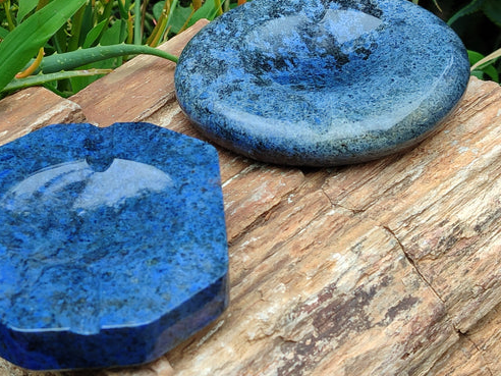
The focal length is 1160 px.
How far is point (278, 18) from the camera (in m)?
0.56
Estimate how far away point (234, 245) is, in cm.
47.6
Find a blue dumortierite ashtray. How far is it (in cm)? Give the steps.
Position in the image: (322, 76)
Opposite edges: (175, 85), (468, 68)
Size in pixels = sqrt((468 - 175)^2 + (85 - 68)^2) = 293 px
Real size: about 13.1 cm
Depth = focal length * real size / size in pixels = 1160 * 13.1 / 293 = 51.9 cm
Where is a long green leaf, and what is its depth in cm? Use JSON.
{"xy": [34, 36], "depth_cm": 51.1}
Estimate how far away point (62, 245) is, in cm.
44.7
